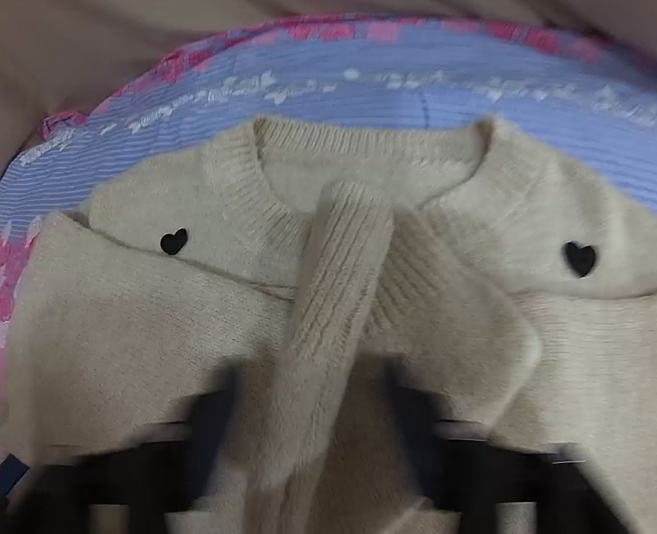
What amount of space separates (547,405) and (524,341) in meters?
0.036

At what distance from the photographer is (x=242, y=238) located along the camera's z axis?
201 millimetres

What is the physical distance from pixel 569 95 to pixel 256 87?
257 millimetres

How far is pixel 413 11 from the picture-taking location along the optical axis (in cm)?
27.0

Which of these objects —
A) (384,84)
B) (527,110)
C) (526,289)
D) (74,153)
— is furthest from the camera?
(74,153)

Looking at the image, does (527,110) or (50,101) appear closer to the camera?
(527,110)

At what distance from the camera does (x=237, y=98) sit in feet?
0.888

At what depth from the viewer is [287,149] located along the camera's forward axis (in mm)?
212

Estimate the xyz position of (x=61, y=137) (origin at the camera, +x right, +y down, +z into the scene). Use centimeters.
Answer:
(-37.6, -19.0, 37.3)

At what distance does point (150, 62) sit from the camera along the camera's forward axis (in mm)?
360

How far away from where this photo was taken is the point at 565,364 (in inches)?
5.21

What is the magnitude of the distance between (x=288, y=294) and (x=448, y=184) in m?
0.103

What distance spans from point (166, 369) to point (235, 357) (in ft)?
0.153

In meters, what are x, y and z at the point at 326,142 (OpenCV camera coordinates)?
(-0.001, -0.076, 0.208)

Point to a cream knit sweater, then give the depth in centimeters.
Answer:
(128,320), 20.0 centimeters

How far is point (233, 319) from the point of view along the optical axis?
0.183 m

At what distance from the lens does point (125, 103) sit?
35.5cm

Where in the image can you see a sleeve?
(339, 264)

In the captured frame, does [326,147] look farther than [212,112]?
No
